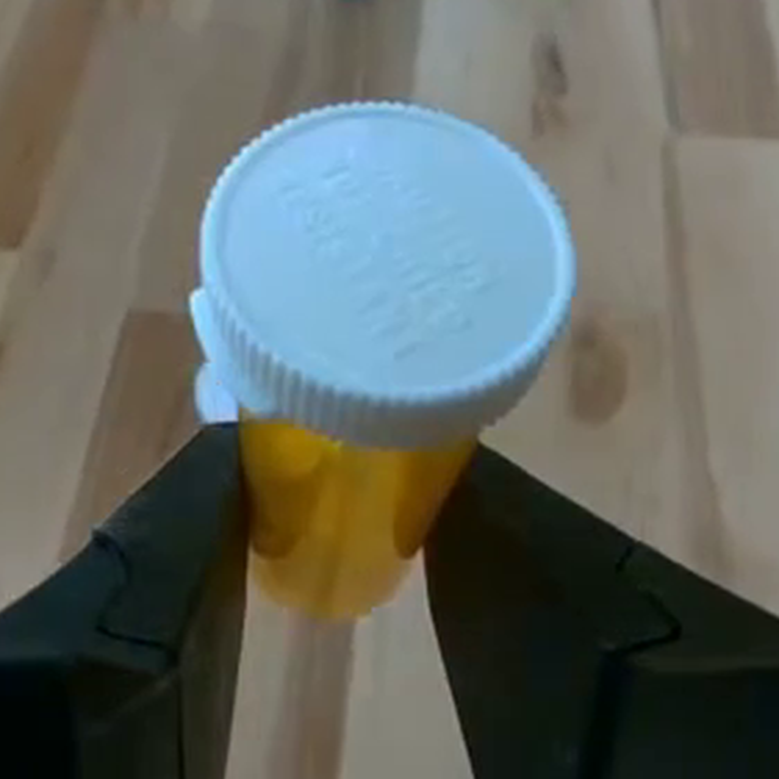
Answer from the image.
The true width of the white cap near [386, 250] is 1.0 in.
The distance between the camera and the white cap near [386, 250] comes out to 2.4 in.
